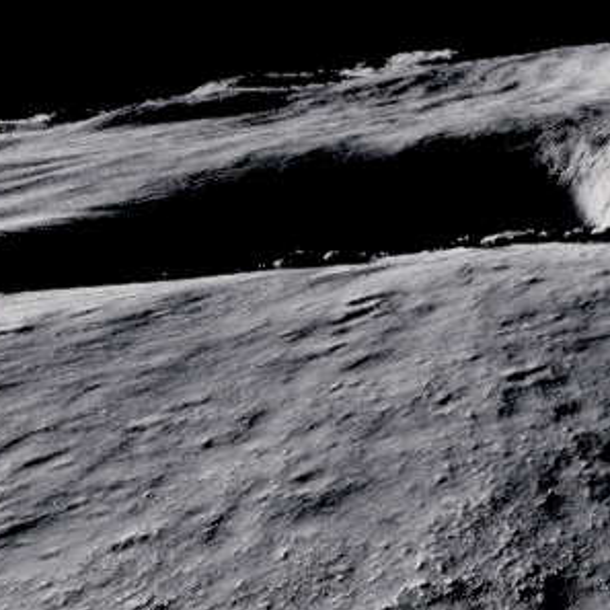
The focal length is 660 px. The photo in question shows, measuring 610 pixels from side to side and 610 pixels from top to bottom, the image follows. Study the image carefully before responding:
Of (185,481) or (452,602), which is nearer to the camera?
(452,602)

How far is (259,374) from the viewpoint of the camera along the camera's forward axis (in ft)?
43.6

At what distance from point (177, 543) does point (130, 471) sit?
219 cm

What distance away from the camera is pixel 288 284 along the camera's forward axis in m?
19.1

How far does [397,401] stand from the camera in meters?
11.1

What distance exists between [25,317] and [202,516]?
13.1 m

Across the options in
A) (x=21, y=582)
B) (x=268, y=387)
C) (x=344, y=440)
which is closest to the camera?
(x=21, y=582)

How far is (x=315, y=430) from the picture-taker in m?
10.8

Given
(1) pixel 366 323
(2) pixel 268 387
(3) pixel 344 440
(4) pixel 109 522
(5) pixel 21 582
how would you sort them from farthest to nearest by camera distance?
(1) pixel 366 323 → (2) pixel 268 387 → (3) pixel 344 440 → (4) pixel 109 522 → (5) pixel 21 582

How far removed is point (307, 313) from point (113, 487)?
267 inches

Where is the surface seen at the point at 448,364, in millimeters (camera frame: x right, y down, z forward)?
(2662, 1055, 12052)

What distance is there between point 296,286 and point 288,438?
8344 millimetres

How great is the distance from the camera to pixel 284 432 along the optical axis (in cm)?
1097

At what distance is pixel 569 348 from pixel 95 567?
26.5ft

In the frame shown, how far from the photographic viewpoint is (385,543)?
8101 mm

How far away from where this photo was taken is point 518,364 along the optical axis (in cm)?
1158

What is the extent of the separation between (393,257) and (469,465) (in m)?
13.4

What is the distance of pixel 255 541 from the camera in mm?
8664

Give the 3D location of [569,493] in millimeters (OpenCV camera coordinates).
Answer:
(3312, 2319, 8208)

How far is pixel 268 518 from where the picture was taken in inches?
355

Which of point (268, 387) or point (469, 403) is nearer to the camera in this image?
point (469, 403)

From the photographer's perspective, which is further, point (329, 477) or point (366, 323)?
point (366, 323)

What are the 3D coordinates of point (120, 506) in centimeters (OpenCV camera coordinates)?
(-232, 256, 1004)
